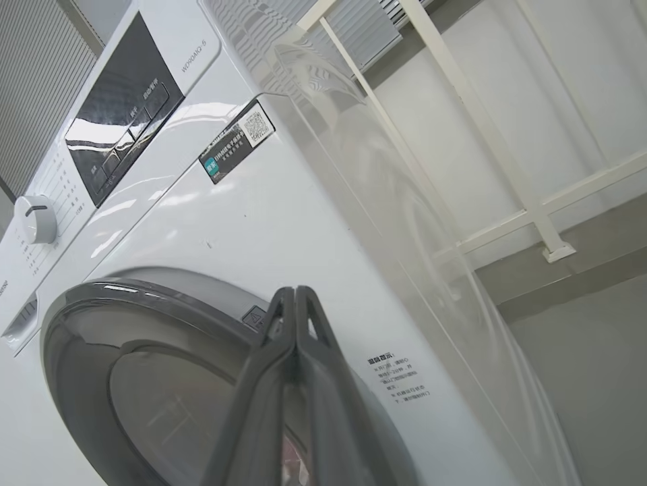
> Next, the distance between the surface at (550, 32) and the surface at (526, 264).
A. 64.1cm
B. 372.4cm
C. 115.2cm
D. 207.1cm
A.
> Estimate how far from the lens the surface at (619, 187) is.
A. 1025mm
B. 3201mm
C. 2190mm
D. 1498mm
A.
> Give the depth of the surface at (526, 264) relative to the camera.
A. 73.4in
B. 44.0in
B.
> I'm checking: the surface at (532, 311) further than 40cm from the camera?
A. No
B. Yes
B.
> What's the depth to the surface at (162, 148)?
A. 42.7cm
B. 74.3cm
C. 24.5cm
C.
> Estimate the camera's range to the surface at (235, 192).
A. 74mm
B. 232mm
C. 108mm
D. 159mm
B.
